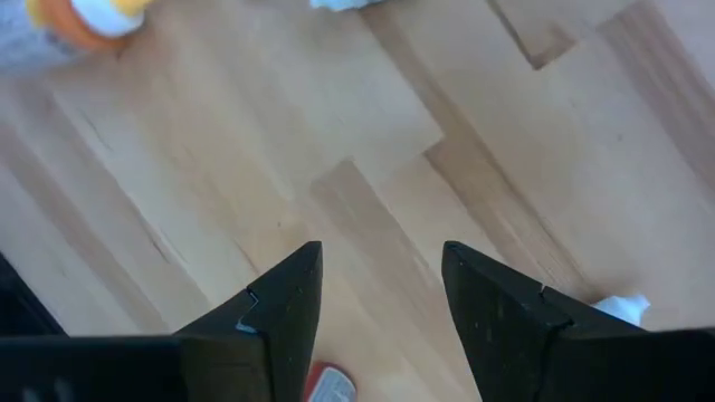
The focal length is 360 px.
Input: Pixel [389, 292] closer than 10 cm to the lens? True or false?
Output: False.
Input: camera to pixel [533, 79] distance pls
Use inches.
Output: Looks like 5.9 in.
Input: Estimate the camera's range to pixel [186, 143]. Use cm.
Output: Somewhere near 20.7 cm.
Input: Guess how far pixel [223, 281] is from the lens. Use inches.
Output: About 8.9 in.
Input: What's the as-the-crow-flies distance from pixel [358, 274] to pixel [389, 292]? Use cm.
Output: I get 1.9 cm.
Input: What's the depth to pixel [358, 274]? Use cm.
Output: 19.8 cm, roughly.
